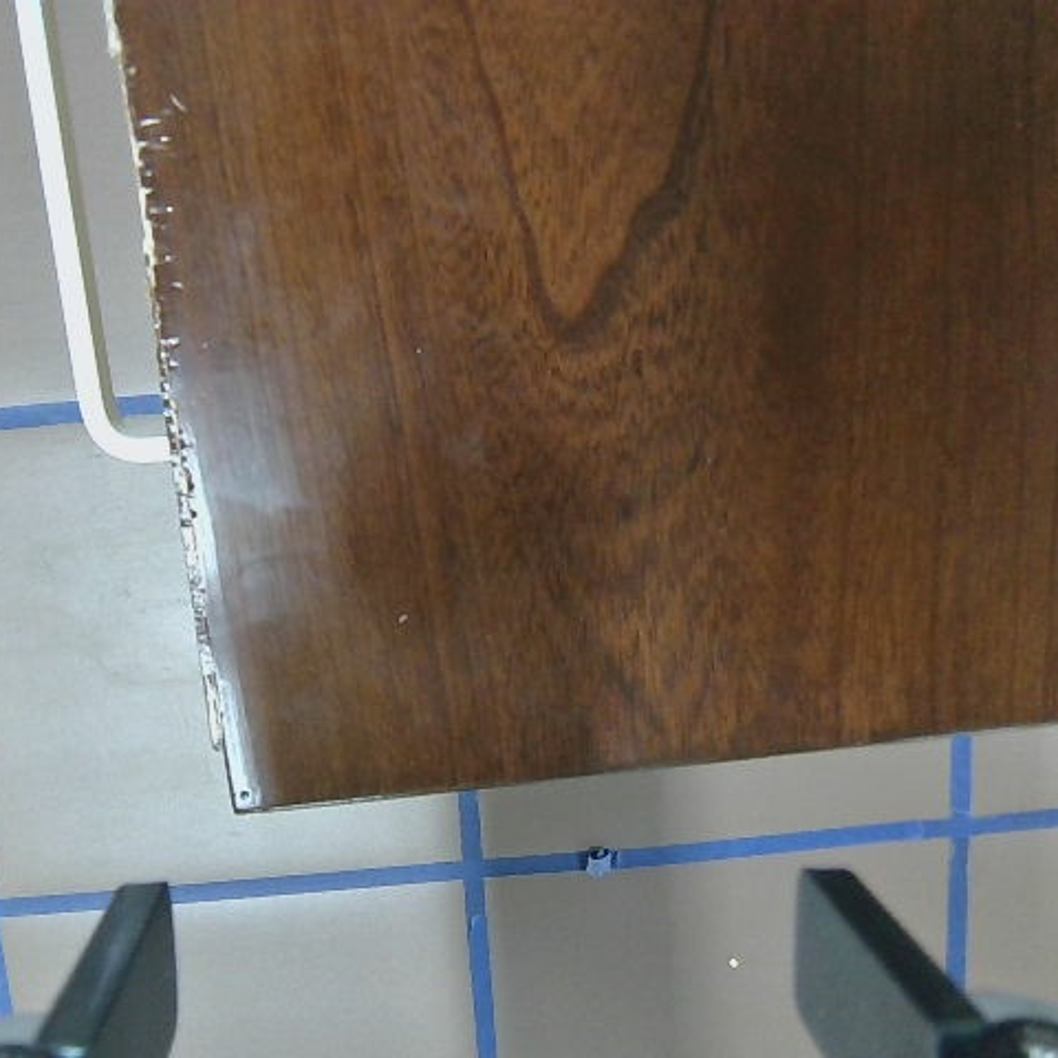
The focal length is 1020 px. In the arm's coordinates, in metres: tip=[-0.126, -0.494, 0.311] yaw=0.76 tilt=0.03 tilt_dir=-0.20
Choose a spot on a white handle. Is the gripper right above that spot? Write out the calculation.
White handle: at (124, 446)
Spot straight below the gripper: (442, 695)
Offset right in the image ≈ -0.091 m
Offset up in the image ≈ 0.065 m
Image right, in the arm's axes = (cos(yaw), sin(yaw)) = (cos(0.76), sin(0.76)) = (0.725, 0.689)
Image up, in the arm's axes = (-sin(yaw), cos(yaw)) = (-0.689, 0.725)
Move = offset right · image right + offset up · image up = -0.091 · (0.725, 0.689) + 0.065 · (-0.689, 0.725) = (-0.111, -0.016) m
New position = tip + move = (-0.126, -0.494) + (-0.111, -0.016) = (-0.237, -0.510) m
Length of the move = √((-0.111)² + (-0.016)²) = 0.112 m
Lined up (within 0.02 m)? 0.112 ≥ 0.02, so no
